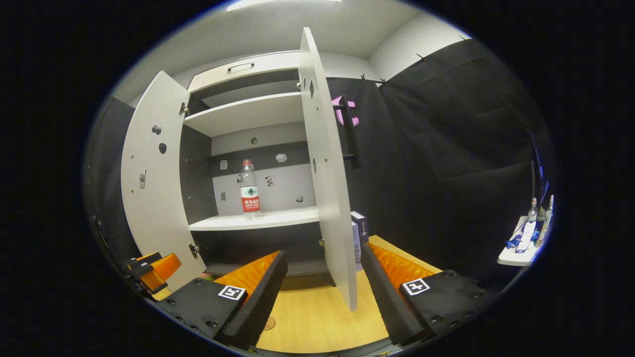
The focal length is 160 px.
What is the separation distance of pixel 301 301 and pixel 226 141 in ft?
3.06

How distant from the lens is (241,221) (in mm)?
537

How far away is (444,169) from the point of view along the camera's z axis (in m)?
0.81

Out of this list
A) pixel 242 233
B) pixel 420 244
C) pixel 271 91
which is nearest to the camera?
pixel 271 91

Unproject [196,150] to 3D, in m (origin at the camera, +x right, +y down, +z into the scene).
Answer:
(-0.546, -0.160, 0.548)

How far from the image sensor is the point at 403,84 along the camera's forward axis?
93.8 cm

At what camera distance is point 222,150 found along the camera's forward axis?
704 millimetres

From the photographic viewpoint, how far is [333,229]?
0.976 ft

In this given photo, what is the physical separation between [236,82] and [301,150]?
0.50m

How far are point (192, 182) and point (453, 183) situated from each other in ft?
4.68

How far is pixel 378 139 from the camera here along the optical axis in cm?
110.5

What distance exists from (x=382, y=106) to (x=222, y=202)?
141.6 centimetres

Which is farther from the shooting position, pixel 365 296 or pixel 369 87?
pixel 369 87

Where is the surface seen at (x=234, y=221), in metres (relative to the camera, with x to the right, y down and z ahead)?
(-0.333, 0.177, 0.556)

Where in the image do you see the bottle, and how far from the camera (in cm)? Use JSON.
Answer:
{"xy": [250, 188], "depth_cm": 52.0}

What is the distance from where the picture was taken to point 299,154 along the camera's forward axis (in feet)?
2.57

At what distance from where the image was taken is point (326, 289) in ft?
1.82

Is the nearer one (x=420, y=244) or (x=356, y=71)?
(x=420, y=244)
